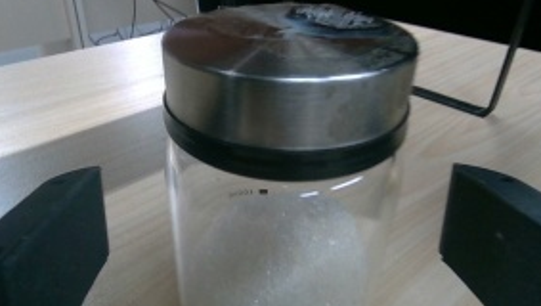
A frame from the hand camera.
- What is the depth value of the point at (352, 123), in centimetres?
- 9.4 cm
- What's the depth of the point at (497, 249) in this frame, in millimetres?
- 88 mm
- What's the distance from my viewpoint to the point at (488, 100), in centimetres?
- 41.9 cm
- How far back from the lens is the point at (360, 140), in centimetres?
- 9.8 cm
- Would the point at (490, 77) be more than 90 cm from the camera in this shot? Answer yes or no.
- No
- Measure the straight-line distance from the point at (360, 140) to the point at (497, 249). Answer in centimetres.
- 3.6 cm
